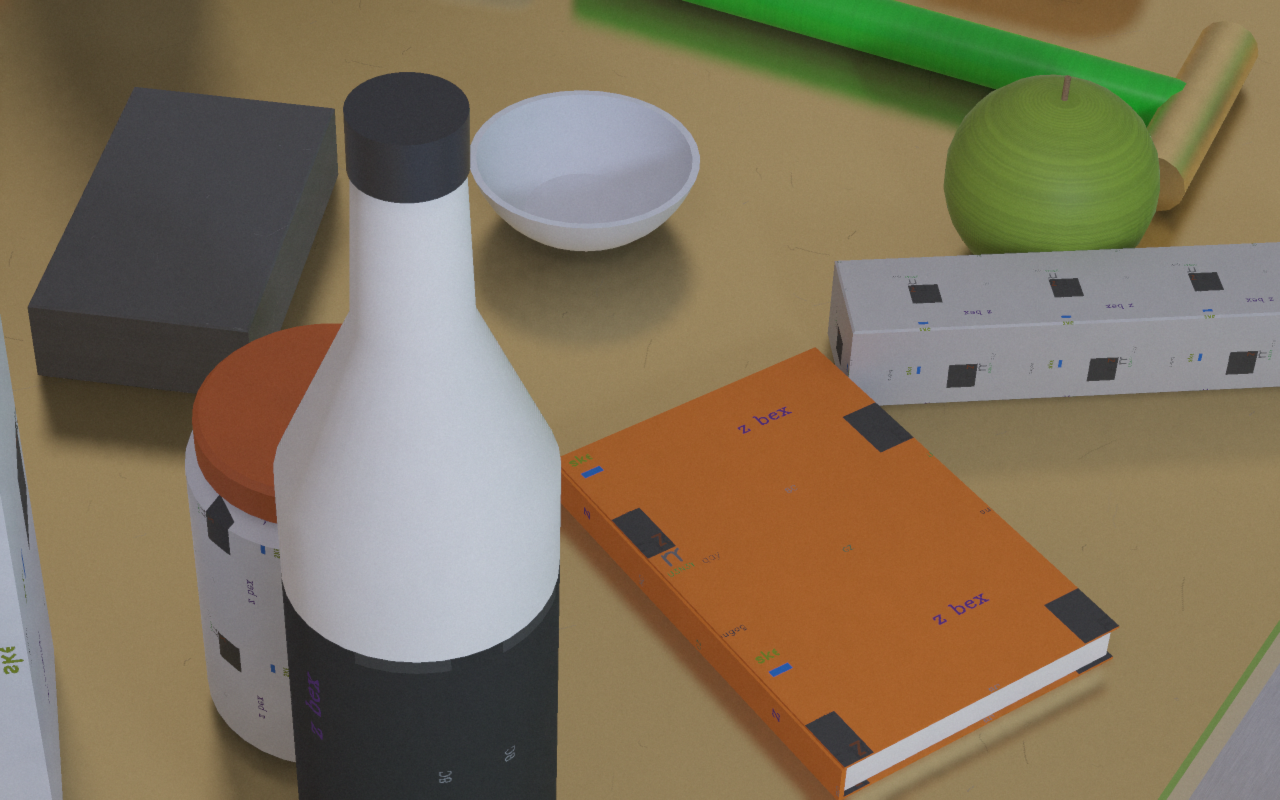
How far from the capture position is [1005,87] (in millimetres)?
1072

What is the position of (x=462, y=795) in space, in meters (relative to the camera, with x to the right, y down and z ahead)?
(-0.049, 0.110, 0.765)

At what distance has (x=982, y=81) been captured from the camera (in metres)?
1.183

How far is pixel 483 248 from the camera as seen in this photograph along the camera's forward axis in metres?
1.099

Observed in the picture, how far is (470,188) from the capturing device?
112.9 cm

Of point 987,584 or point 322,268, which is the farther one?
point 322,268

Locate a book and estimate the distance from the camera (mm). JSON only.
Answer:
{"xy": [832, 569], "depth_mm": 947}

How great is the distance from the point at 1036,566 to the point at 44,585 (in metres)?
0.342

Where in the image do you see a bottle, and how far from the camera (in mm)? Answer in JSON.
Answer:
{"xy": [418, 498], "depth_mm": 697}

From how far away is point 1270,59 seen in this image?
121.7cm

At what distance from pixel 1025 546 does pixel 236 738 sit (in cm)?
27.8

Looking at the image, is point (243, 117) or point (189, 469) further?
point (243, 117)

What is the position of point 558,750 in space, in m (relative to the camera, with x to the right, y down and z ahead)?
(-0.027, 0.115, 0.903)

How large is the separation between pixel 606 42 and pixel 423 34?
0.080 m

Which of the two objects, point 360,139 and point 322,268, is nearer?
point 360,139

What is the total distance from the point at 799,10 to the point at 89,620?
1.448 feet

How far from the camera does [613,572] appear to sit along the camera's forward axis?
965 mm

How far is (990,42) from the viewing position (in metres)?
1.177

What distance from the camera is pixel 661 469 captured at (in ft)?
3.221
